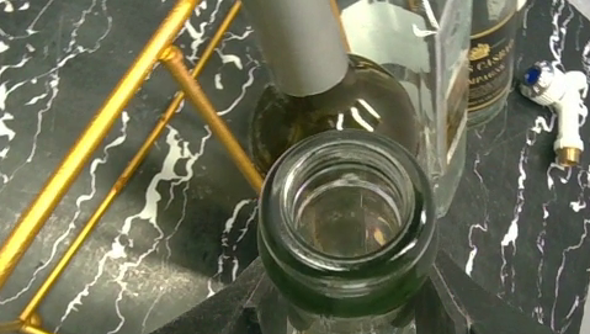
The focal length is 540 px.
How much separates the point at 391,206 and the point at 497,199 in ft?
1.33

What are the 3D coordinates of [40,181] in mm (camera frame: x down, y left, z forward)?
(9, 146, 327)

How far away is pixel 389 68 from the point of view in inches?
9.97

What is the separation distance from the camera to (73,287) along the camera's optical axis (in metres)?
0.32

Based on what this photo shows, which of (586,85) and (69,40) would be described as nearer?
(69,40)

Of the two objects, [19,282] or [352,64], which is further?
[19,282]

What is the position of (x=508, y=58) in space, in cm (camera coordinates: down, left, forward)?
(-7.8, -15.3, 36.9)

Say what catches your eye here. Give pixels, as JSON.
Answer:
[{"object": "clear glass wine bottle", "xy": [346, 206]}, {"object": "gold wire wine rack", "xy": [90, 147]}]

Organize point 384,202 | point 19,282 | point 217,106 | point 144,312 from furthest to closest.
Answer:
point 217,106
point 144,312
point 19,282
point 384,202

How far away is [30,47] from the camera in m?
0.34

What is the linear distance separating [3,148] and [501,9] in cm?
30.9

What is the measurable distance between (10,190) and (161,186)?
8.2cm

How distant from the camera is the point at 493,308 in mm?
89

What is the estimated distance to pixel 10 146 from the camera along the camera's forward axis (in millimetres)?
326

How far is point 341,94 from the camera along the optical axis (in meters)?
0.20

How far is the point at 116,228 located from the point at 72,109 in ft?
0.26

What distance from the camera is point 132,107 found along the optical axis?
35.8 cm

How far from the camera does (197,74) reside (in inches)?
14.63
